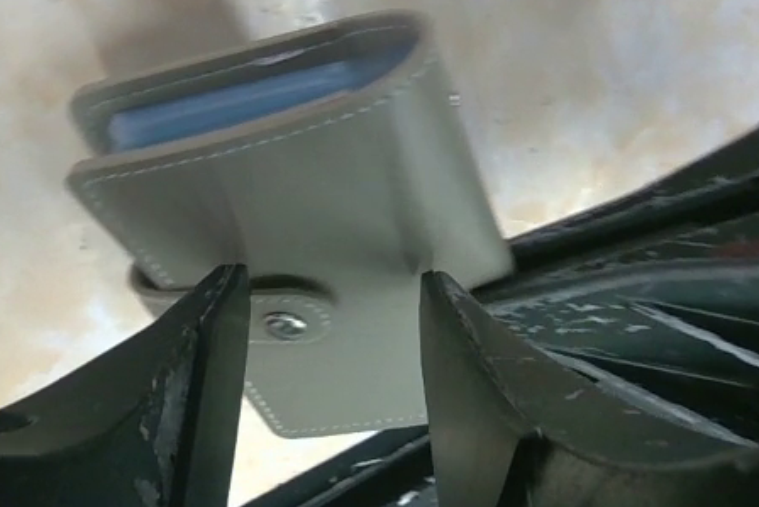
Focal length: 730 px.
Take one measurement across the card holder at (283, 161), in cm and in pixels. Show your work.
Real size ≈ 7.5 cm
Edge pixels: (140, 294), (478, 177)
Apparent size = √((478 − 140)² + (294 − 177)²) = 358 px
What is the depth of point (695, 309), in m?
0.149
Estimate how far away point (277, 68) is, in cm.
13.6
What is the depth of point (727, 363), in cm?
15.6
